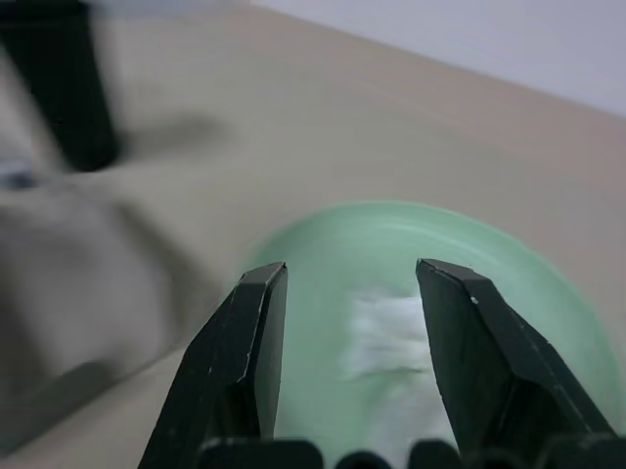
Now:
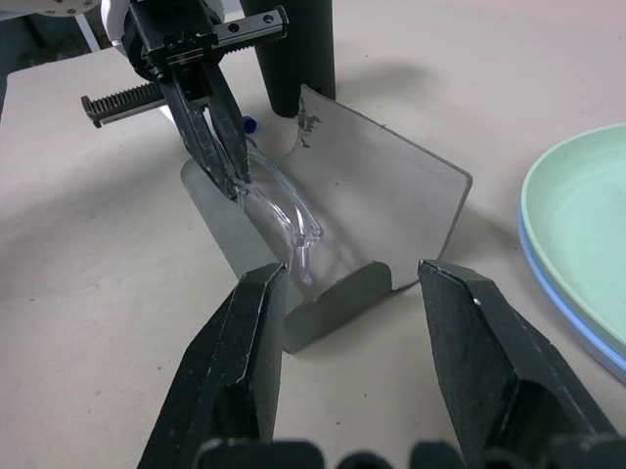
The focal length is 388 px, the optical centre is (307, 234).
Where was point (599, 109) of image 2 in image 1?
[362, 173]
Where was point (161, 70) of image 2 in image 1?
out of view
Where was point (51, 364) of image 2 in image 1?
out of view
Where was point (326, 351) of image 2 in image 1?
[51, 446]
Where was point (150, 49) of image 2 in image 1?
out of view
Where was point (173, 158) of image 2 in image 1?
out of view
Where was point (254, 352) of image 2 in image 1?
on the gripper
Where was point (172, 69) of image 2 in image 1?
out of view
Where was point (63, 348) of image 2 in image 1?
out of view
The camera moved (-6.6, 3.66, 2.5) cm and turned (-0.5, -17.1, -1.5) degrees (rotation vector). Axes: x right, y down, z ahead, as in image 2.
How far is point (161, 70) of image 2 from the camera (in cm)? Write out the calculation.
In image 1: out of view, so can't triangulate
Estimated depth ≈ 19.4 cm
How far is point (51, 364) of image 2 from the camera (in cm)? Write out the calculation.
In image 1: out of view, so can't triangulate
Estimated depth ≈ 18.4 cm
